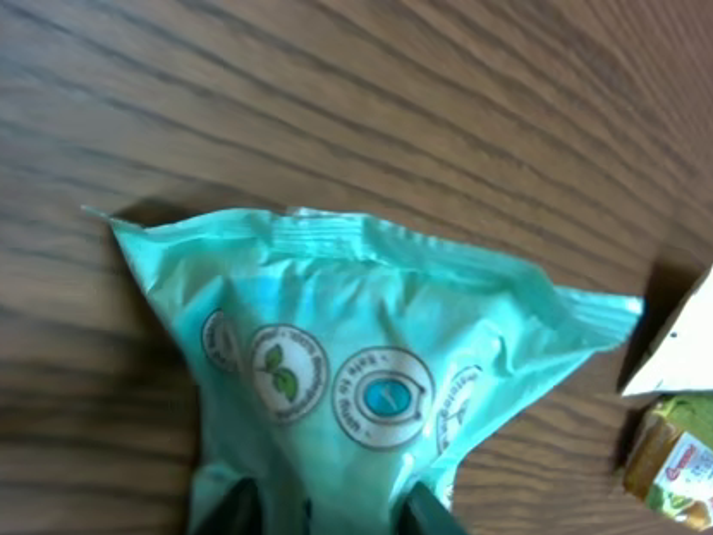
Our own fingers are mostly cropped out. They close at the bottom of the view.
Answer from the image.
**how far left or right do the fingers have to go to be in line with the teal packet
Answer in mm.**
right: 9 millimeters

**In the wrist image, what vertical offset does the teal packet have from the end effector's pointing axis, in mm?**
up: 26 millimeters

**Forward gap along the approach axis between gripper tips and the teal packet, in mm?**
approx. 14 millimeters

